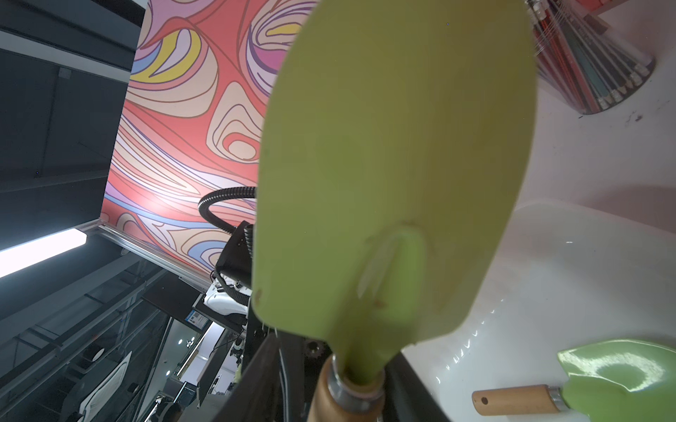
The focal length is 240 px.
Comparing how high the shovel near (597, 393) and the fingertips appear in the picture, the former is lower.
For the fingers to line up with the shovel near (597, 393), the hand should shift 251 millimetres right.
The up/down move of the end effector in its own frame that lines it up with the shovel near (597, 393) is 152 millimetres down.
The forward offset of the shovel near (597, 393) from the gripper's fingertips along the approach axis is 66 millimetres.
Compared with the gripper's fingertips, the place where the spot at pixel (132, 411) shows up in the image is lower.
